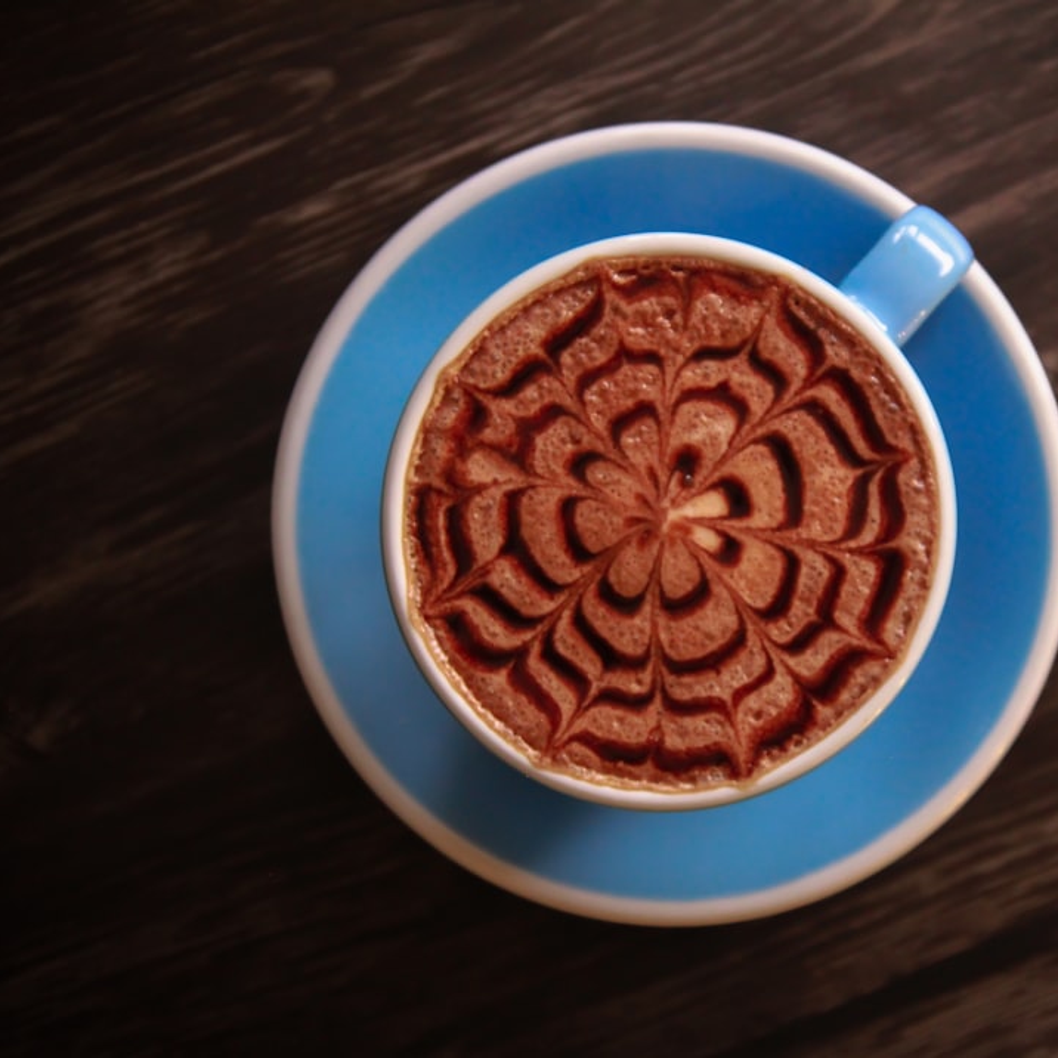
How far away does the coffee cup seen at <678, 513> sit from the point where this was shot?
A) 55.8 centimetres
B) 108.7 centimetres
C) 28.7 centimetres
C)
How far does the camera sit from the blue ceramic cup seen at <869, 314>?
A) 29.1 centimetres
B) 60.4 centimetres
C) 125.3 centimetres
A)
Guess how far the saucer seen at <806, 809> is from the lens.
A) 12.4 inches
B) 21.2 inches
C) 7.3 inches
A)
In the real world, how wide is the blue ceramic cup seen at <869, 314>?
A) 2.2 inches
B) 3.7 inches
B)
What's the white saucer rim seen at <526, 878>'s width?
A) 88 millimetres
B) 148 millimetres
B)
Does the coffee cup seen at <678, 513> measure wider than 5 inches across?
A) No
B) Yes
A)
